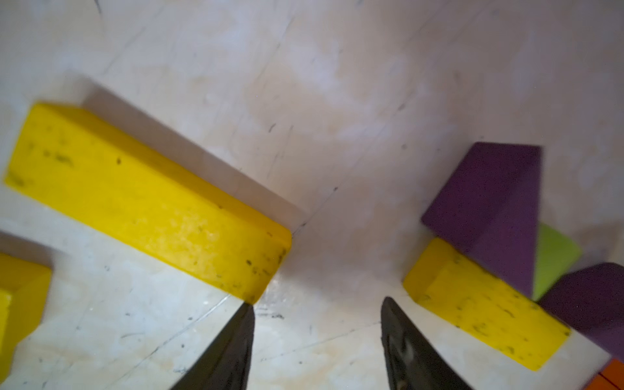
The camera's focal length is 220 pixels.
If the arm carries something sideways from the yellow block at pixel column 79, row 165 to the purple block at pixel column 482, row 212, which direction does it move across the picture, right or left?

right

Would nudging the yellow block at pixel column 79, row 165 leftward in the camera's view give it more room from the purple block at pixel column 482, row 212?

yes

